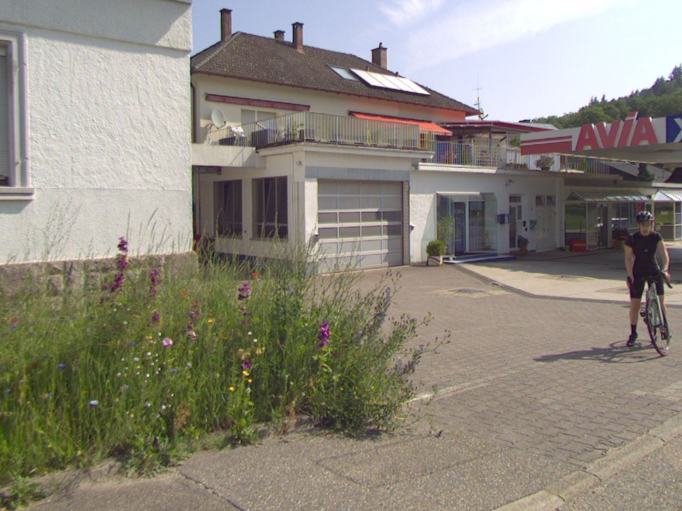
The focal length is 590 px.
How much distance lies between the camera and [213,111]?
2320cm

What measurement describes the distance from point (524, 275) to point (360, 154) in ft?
21.2

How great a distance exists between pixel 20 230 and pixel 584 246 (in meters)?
26.8

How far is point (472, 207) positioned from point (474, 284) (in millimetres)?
9721

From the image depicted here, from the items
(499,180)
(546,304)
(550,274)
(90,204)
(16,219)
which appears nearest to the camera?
(16,219)

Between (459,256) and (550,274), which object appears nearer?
(550,274)

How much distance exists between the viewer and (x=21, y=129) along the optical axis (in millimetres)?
6361

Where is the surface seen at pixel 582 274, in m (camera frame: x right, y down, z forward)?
(7.30, 0.55, 18.21)

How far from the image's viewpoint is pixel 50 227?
259 inches

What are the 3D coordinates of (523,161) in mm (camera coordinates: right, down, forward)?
(9289, -4595, 30103)

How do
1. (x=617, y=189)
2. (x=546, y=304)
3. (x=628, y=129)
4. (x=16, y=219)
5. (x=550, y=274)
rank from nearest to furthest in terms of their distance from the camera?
(x=16, y=219)
(x=546, y=304)
(x=550, y=274)
(x=628, y=129)
(x=617, y=189)

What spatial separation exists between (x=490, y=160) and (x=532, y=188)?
7.66ft

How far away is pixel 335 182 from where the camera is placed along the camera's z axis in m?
19.6

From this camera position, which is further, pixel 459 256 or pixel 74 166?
pixel 459 256

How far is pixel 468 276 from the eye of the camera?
1821 centimetres

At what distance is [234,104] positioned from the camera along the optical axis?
24140 millimetres

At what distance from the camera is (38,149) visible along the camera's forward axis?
255 inches

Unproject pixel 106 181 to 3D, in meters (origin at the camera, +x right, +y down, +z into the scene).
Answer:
(-2.81, -0.85, 6.95)

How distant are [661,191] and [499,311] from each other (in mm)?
30405

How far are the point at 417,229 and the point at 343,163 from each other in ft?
14.1

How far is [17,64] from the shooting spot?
20.6 ft

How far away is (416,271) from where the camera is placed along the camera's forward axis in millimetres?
19239

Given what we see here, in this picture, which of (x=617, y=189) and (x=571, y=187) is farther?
(x=617, y=189)
